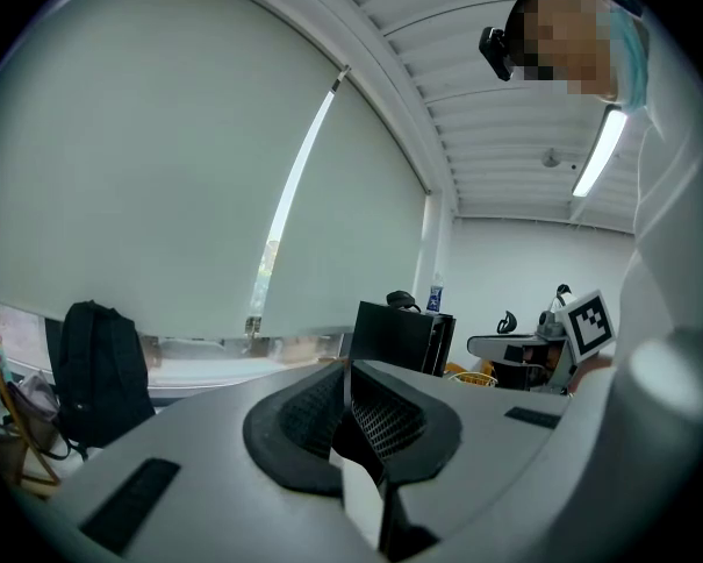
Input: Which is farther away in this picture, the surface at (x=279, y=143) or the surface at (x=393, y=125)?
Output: surface at (x=393, y=125)
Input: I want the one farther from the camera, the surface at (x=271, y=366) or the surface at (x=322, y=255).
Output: surface at (x=271, y=366)
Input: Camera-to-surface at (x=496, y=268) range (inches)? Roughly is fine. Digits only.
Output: 95
